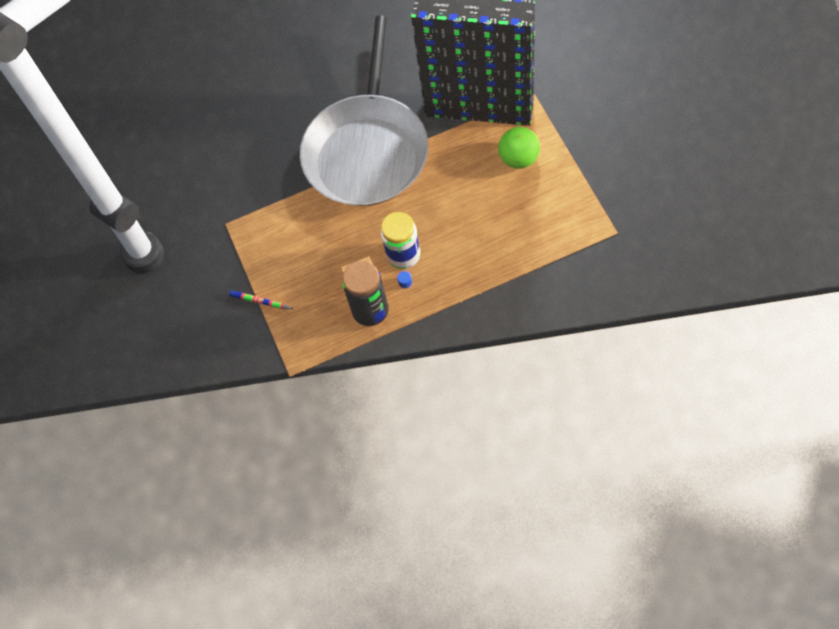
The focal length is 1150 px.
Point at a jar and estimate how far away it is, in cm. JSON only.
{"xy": [365, 293], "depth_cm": 190.9}
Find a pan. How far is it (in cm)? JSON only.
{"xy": [365, 142], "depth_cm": 218.3}
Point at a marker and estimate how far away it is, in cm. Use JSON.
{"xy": [259, 300], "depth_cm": 205.5}
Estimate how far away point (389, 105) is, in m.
2.18
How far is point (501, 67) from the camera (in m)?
2.02
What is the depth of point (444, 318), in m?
2.02
